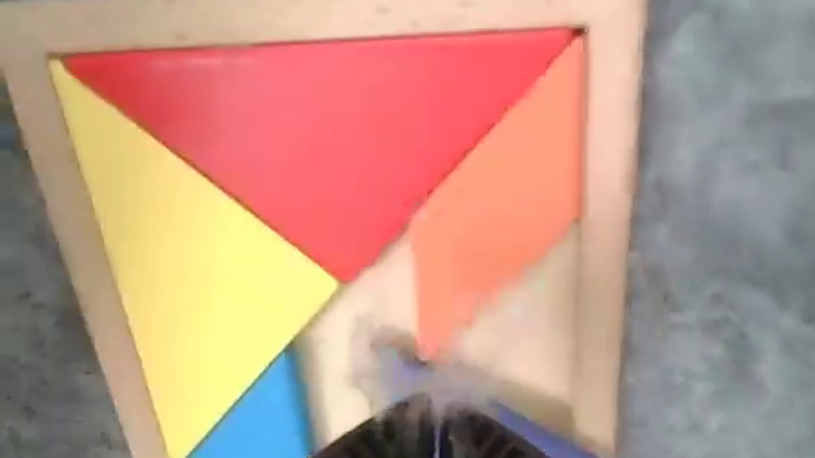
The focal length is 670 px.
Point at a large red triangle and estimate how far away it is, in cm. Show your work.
Pixel: (331, 135)
Edge pixels: (319, 41), (331, 274)
Size in pixels = sqrt((331 - 319)**2 + (274 - 41)**2) = 233 px
Real size ~ 5.1 cm
Distance = focal length * real size / size in pixels = 670 * 5.1 / 233 = 14.7 cm
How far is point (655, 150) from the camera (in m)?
0.149
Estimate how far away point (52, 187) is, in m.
0.154
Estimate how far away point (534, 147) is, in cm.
14.3
